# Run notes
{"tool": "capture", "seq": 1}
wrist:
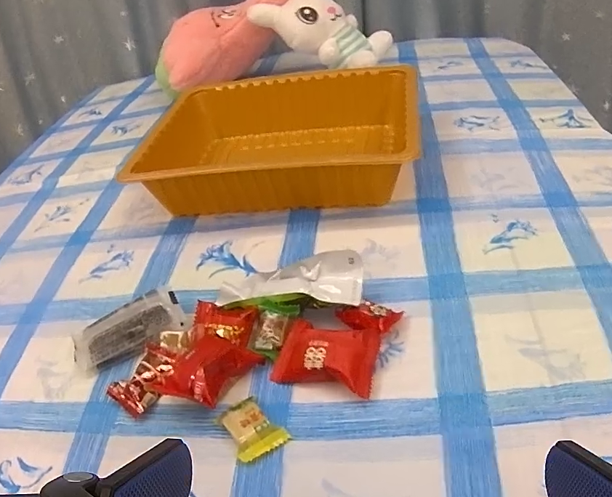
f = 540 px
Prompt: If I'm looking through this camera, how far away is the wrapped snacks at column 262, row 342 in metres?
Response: approximately 0.349 m

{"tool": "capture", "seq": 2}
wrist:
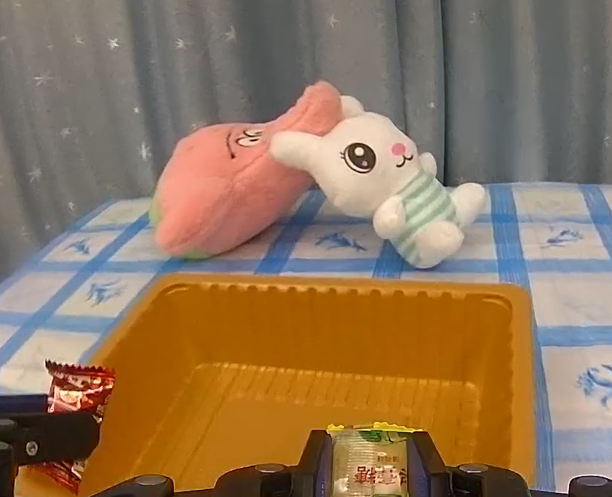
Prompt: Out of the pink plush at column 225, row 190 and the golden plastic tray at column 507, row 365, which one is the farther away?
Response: the pink plush

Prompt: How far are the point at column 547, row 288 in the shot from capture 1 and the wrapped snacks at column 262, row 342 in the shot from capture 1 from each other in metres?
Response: approximately 0.203 m

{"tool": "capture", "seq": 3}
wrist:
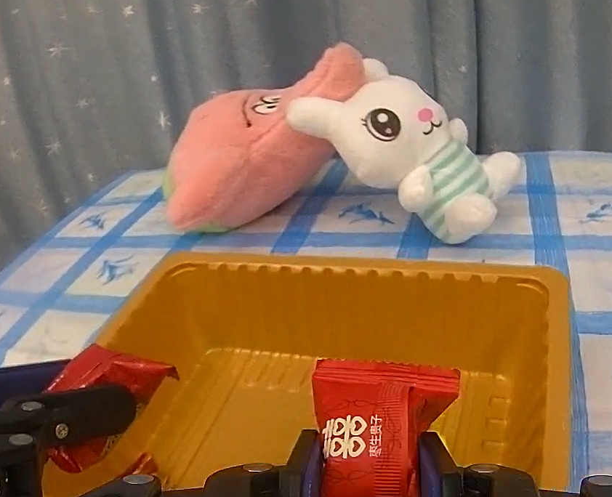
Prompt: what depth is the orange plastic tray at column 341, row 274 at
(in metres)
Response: approximately 0.327 m

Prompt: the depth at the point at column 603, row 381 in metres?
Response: approximately 0.289 m

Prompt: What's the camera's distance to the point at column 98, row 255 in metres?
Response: approximately 0.572 m

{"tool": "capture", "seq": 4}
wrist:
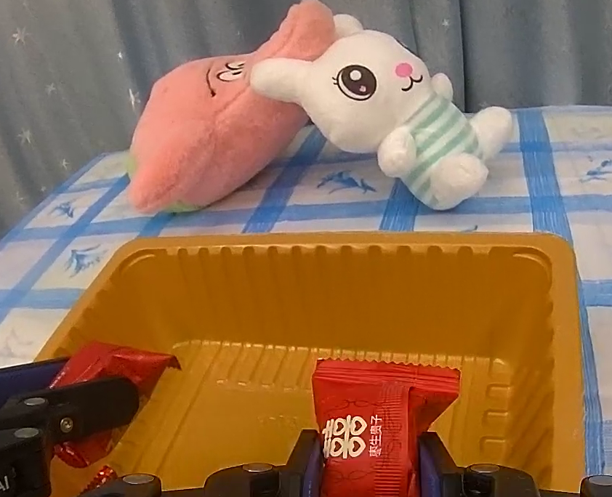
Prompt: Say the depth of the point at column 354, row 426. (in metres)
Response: approximately 0.128 m

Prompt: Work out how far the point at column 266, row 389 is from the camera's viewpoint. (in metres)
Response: approximately 0.298 m

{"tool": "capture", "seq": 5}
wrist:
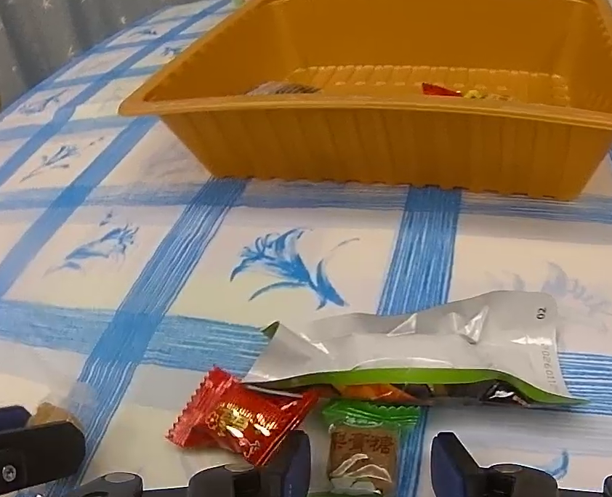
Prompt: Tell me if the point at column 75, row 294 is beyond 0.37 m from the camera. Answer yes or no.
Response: no

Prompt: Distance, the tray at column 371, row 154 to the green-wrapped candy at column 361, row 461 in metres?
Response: approximately 0.162 m

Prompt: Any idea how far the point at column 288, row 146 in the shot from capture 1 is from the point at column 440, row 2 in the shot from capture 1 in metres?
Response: approximately 0.493 m

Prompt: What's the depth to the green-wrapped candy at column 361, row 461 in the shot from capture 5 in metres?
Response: approximately 0.150 m

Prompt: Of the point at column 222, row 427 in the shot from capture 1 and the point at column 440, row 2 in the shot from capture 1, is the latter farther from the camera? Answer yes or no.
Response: yes

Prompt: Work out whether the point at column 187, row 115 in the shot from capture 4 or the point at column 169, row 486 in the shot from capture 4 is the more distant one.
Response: the point at column 187, row 115 in the shot from capture 4

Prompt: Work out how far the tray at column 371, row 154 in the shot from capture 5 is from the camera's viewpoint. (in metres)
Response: approximately 0.268 m

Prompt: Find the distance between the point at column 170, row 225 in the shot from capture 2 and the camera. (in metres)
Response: approximately 0.495 m

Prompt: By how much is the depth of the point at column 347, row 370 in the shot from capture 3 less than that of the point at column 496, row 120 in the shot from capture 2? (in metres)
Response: 0.510 m

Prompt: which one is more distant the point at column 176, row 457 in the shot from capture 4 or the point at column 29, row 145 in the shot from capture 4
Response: the point at column 29, row 145 in the shot from capture 4

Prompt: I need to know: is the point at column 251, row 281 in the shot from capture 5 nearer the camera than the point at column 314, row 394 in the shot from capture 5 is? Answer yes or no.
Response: no

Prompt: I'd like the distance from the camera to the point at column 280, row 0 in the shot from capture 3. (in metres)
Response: approximately 0.705 m

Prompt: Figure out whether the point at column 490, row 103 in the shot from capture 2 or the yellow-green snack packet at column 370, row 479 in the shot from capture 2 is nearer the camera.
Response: the yellow-green snack packet at column 370, row 479 in the shot from capture 2

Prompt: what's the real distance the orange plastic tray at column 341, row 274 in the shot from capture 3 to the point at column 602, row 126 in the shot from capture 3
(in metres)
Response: approximately 0.478 m

